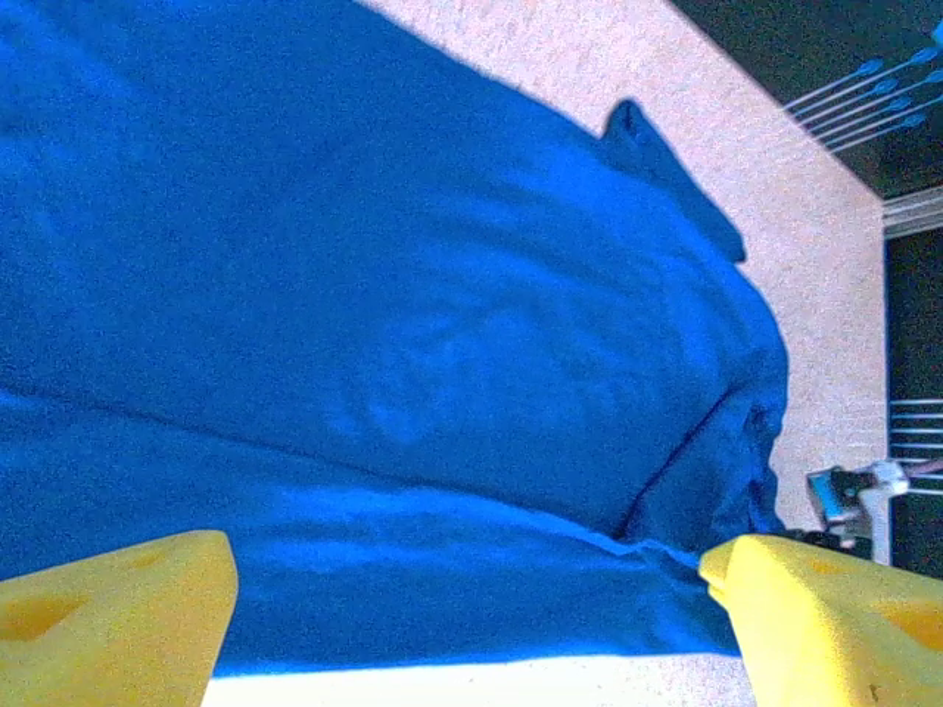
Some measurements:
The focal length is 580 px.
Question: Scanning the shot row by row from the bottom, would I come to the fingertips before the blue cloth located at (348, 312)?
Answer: Yes.

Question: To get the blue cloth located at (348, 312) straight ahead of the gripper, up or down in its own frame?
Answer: In the end effector's frame, the vertical direction toward the blue cloth located at (348, 312) is down.

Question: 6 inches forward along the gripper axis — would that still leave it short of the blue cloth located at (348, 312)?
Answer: Yes.

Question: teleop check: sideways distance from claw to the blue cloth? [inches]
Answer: Compared with the fingertips, the blue cloth sits off to the side by 2.8 inches left.

